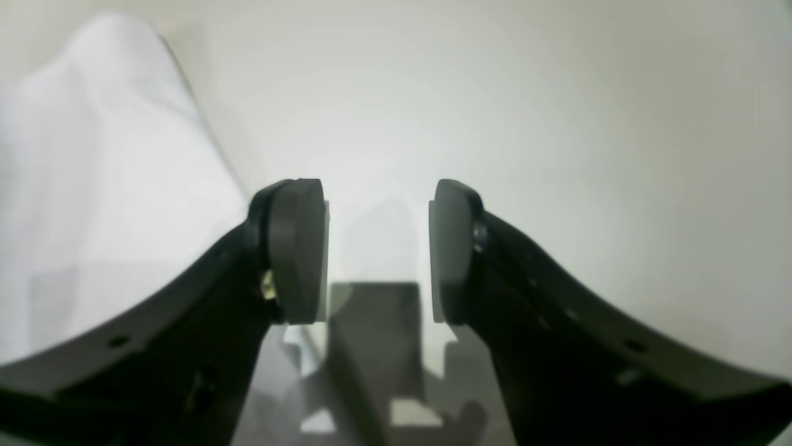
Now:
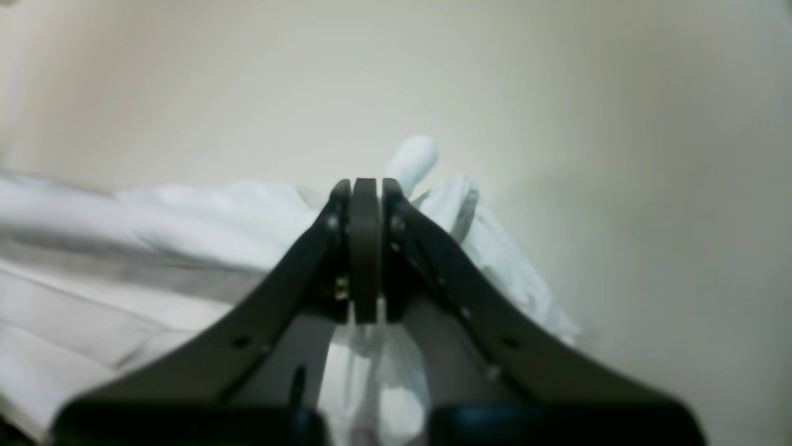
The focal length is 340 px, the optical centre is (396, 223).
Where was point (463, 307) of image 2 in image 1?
on the gripper
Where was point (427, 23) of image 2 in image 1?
[244, 144]
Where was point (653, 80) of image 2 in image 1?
[701, 254]
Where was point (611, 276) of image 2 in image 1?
out of view
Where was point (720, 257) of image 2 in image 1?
out of view
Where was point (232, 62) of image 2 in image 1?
out of view
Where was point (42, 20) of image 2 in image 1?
out of view
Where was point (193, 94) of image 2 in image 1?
out of view
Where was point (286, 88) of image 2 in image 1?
out of view
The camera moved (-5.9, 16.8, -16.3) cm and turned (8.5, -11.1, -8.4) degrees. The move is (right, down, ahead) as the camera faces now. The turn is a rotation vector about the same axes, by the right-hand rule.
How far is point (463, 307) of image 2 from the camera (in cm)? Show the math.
Match in image 1: it moves with the camera, so can't triangulate
Depth by eye ~ 6.5 cm
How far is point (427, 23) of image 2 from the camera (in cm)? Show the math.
Match in image 1: (244, 144)
Lens distortion: small
Without the rotation = (244, 144) rotated by (-8.5, 11.1, 8.4) degrees = (328, 184)
Shift in y = 184 - 23 = 161 px
Pixels from centre = 184 - 223 = -39 px
Depth = (focal length * move down - pixels from centre * move ahead) / shift = (340 * 16.8 - (-39) * (-16.3)) / 161 = (5712 - 635.7) / 161 = 5076.3 / 161 = 31.5 cm
